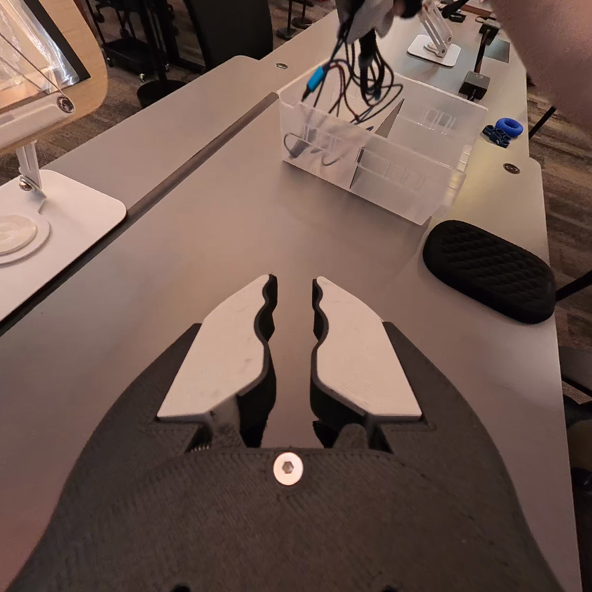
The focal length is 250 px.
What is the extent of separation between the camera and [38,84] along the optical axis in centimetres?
20.9

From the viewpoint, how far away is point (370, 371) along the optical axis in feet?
0.245

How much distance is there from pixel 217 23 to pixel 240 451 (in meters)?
1.028

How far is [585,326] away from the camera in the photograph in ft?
4.068

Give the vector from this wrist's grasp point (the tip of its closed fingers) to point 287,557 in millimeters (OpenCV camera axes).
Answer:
(-1, 51, -104)

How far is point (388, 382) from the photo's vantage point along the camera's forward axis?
0.071 meters

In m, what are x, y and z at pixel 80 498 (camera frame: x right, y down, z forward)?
(-0.043, 0.040, 0.049)

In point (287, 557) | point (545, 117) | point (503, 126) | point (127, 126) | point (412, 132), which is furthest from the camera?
point (545, 117)

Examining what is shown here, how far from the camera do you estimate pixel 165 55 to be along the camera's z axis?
190.8cm

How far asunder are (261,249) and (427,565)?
0.330 m

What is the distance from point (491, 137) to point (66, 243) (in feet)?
2.997

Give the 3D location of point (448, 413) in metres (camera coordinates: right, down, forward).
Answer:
(0.039, 0.030, 0.064)

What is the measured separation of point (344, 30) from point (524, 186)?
0.453 m

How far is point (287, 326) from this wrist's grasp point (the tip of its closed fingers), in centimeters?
15.6

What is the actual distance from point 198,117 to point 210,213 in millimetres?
255

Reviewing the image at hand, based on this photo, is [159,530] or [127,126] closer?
[159,530]

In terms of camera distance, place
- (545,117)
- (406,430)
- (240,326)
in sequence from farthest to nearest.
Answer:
(545,117) > (240,326) > (406,430)

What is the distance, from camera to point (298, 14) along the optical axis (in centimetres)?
290.6

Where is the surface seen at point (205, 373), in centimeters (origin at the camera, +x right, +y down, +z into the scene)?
(-2.7, 2.3, 7.4)

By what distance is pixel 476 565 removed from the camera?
0.127 feet

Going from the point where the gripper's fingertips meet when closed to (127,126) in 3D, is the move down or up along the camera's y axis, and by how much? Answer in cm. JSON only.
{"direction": "up", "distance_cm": 28.6}

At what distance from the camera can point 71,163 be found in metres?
0.376

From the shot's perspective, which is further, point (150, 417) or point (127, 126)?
point (127, 126)

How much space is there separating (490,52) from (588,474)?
1384mm

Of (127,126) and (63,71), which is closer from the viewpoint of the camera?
(63,71)

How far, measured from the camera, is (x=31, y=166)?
28.3 cm

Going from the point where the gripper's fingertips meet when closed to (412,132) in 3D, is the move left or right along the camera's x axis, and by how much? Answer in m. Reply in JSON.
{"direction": "right", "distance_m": 0.221}
